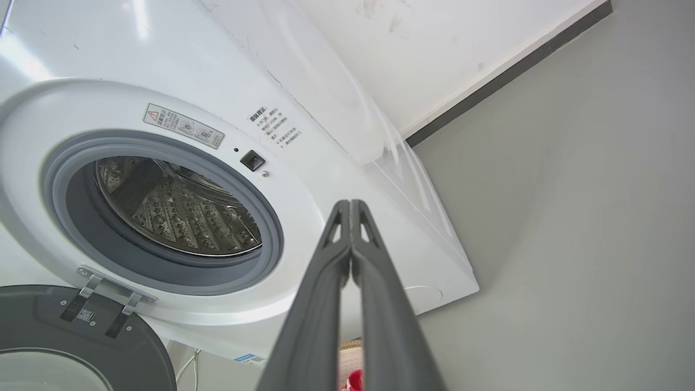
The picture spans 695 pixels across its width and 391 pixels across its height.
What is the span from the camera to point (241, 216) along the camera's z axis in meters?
0.817

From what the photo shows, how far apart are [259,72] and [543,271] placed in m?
0.569

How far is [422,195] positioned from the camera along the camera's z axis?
0.568m

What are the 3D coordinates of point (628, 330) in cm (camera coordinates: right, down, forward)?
(41.0, 20.0, 36.1)

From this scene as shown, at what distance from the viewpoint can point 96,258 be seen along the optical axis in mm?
449

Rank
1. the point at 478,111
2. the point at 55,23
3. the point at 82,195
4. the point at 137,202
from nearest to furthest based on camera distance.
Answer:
the point at 55,23 → the point at 82,195 → the point at 137,202 → the point at 478,111

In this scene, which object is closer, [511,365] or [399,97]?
[511,365]

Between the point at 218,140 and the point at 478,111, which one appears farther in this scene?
the point at 478,111

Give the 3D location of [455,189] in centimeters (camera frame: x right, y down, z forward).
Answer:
(31.0, -0.9, 75.4)

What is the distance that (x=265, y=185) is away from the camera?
361 millimetres

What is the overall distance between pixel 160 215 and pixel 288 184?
0.519 meters

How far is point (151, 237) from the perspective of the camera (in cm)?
54.6

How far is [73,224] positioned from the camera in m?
0.396

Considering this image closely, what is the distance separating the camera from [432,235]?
1.414 ft

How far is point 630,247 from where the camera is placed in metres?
0.416

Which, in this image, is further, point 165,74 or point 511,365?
point 511,365

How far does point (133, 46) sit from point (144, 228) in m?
0.438

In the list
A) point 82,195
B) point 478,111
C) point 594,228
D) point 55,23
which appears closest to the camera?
point 55,23

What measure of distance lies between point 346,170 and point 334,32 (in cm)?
62.5

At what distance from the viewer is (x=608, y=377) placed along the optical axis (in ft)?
1.135

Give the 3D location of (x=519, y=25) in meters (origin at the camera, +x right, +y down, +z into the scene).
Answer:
(0.504, -0.484, 0.754)

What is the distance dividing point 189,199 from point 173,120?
0.546 meters

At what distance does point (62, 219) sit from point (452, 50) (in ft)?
3.199
